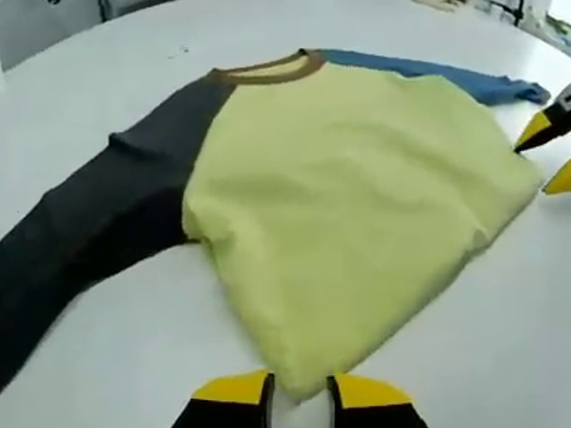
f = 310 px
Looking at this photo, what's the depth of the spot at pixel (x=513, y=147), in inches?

Estimated at 9.7 in.

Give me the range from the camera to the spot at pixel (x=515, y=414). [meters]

0.101 m.

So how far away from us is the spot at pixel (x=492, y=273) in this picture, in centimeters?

Roughly 15.8 cm from the viewpoint.

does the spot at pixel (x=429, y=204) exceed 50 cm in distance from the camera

nope

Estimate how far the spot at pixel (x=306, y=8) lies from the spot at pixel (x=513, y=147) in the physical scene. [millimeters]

About 565 mm, straight-line.

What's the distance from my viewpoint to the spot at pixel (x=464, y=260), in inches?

Estimated at 6.4 in.

